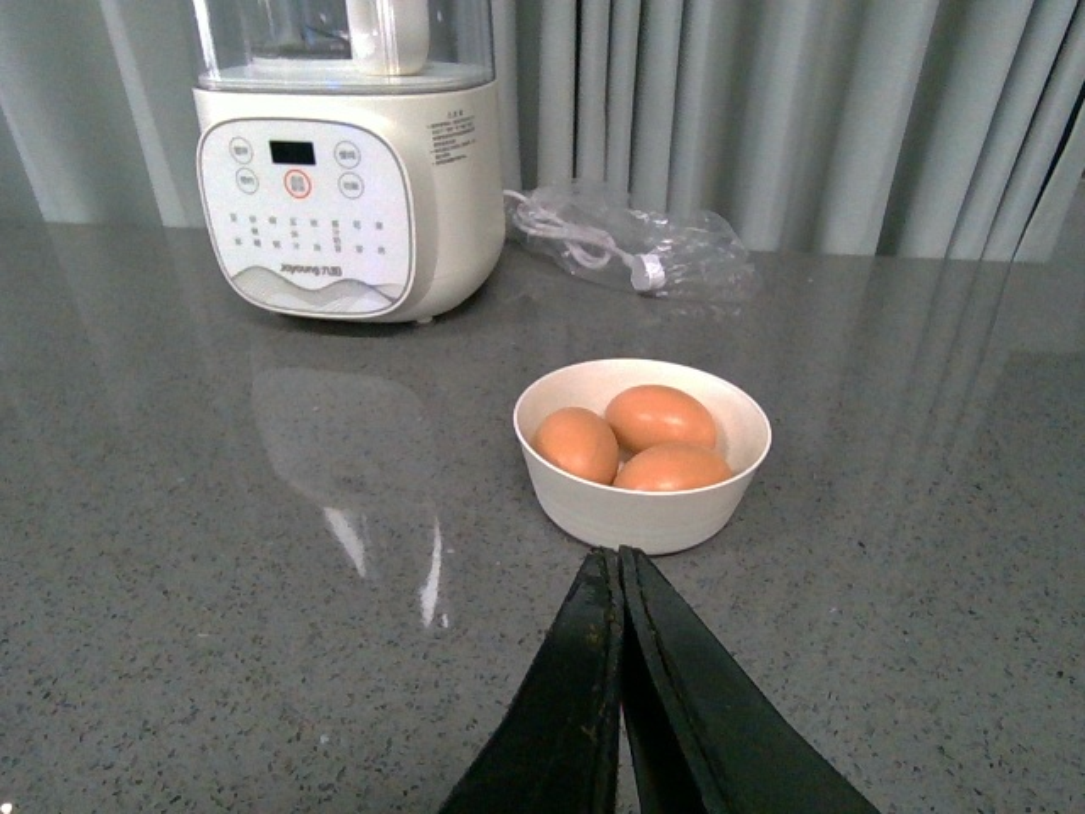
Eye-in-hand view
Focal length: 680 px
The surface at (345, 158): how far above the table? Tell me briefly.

Relative to the table, the height of the surface at (345, 158) is 13.1 centimeters.

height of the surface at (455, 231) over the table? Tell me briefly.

The surface at (455, 231) is 7.8 centimeters above the table.

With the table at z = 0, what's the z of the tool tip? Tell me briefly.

To bring its tips level with the table, the hand must descend 13.8 centimeters.

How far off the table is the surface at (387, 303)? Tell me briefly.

Relative to the table, the height of the surface at (387, 303) is 3.6 centimeters.

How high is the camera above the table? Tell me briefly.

The lens's height over the table is 20.9 centimeters.

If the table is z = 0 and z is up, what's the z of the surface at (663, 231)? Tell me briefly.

The surface at (663, 231) is 5.4 centimeters above the table.

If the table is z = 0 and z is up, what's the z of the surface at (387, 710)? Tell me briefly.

Relative to the table, the height of the surface at (387, 710) is 0.0 centimeters.

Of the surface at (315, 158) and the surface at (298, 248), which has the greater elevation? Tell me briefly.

The one that's higher is the surface at (315, 158).

